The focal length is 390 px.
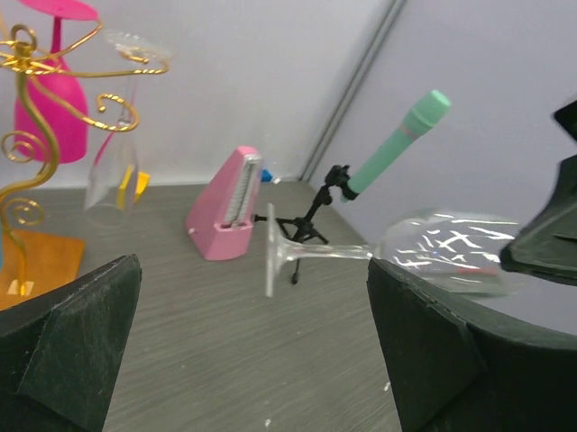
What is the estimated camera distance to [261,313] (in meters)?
0.644

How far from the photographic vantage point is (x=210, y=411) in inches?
18.74

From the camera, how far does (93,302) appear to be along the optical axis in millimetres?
103

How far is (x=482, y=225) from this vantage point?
28.6 cm

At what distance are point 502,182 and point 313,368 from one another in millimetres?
522

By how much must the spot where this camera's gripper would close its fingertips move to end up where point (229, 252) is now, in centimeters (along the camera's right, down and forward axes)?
(-9.4, 4.8, 55.7)

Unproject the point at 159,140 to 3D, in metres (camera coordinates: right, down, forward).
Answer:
(-0.261, -0.152, 0.765)

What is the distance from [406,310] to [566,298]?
0.788 m

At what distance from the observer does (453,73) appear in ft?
2.753

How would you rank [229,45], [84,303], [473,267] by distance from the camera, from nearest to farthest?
[84,303] → [473,267] → [229,45]

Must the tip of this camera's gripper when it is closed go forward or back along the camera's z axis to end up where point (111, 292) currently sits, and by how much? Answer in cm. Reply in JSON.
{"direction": "back", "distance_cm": 3.2}

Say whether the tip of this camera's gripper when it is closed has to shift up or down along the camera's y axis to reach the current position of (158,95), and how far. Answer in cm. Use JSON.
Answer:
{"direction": "up", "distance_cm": 24.1}

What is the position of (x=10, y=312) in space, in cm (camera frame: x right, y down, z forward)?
(-6.5, 2.3, 8.6)

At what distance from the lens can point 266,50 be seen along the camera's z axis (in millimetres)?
786

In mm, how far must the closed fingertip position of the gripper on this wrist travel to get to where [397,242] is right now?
169

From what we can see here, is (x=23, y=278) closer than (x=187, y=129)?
Yes

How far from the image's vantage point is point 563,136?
2.356 ft

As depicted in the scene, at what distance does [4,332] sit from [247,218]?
2.095 feet

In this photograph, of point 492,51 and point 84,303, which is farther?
point 492,51

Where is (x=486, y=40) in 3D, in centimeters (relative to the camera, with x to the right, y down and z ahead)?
(38.8, -34.6, 79.2)

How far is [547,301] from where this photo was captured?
763 millimetres

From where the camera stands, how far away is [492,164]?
2.629ft

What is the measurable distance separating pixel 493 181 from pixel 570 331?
304 mm

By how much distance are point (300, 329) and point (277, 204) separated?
378mm

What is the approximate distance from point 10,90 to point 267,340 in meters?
0.541

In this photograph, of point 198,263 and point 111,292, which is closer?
point 111,292

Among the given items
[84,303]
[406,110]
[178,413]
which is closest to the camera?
[84,303]
